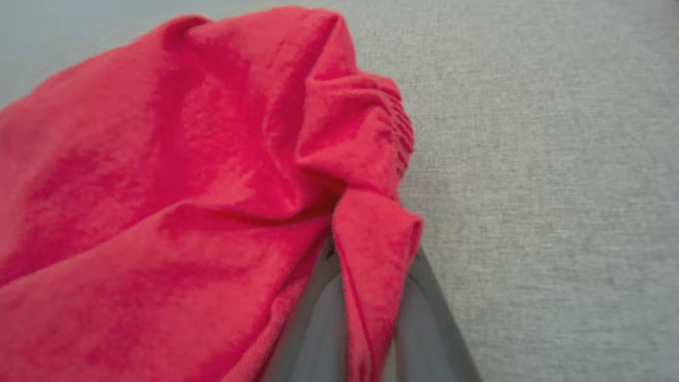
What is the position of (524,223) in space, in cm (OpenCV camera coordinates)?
(6.9, 1.2, 12.3)

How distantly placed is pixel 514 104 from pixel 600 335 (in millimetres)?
105

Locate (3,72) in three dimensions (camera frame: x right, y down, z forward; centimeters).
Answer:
(-32.0, -11.3, 31.9)

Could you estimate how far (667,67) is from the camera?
15.3 centimetres

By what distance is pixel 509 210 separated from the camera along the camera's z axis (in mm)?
127

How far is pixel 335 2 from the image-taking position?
263mm

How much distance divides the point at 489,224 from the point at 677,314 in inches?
2.44

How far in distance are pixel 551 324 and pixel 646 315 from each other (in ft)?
0.097

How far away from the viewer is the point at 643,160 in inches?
5.00

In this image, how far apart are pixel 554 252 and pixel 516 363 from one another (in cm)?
4.1

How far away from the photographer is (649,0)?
0.192 metres

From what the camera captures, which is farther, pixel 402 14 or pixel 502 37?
pixel 402 14

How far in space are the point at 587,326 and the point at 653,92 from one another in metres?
0.122

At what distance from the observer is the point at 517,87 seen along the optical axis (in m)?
0.163

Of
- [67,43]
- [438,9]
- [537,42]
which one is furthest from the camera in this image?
[67,43]

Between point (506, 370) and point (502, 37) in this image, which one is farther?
point (502, 37)

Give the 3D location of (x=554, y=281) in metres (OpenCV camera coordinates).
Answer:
(0.072, 0.030, 0.110)

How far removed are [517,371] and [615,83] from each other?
5.73 inches

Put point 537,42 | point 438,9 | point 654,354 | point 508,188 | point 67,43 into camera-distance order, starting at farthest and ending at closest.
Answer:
point 67,43 → point 438,9 → point 537,42 → point 508,188 → point 654,354

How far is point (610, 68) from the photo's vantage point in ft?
0.526

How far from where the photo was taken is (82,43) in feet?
1.038

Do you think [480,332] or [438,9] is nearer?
[480,332]

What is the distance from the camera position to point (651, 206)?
116 mm
